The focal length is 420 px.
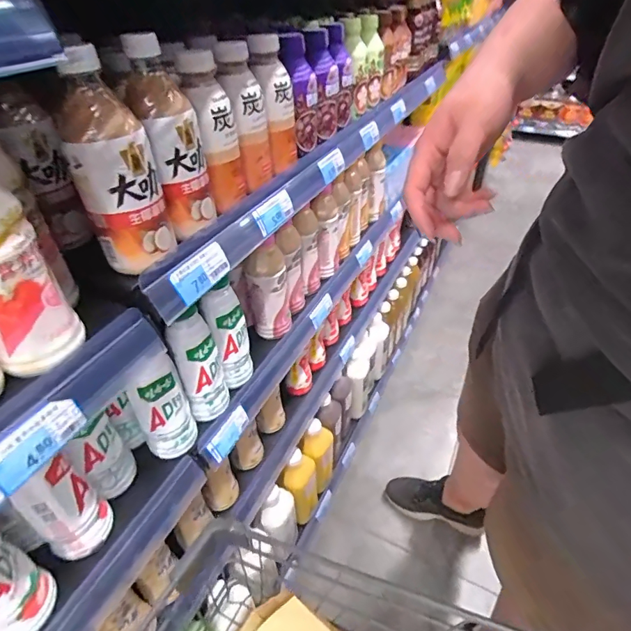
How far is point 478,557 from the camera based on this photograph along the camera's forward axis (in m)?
1.149

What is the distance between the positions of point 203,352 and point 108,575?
27.1 cm

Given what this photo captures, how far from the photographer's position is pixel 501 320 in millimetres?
409

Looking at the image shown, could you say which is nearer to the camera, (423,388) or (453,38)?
(453,38)

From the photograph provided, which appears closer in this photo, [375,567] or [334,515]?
[375,567]

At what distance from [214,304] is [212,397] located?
0.130 m

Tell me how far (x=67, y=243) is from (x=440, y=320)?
168.6 centimetres

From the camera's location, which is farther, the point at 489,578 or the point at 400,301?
the point at 400,301

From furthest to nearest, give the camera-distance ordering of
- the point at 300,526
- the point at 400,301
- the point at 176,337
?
the point at 400,301
the point at 300,526
the point at 176,337

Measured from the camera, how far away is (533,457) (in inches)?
14.90

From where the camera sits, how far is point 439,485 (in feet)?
3.815

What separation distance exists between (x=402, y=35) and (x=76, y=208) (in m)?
0.740

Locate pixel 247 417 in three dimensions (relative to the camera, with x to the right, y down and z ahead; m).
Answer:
(-0.105, 0.158, 0.649)

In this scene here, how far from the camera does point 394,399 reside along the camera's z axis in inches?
64.39

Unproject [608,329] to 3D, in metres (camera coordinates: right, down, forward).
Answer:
(0.183, 0.008, 0.262)

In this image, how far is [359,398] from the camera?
129.6 cm

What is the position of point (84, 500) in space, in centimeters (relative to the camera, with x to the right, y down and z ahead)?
(-24.4, 19.6, 44.3)

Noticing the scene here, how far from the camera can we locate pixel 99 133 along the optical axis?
332mm

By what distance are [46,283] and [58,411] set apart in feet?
0.338

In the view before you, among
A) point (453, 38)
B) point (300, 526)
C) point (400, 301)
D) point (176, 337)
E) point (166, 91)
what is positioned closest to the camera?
point (166, 91)

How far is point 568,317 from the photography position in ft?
1.000

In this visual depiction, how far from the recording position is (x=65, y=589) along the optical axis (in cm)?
44.5

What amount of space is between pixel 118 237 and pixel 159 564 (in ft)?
1.564
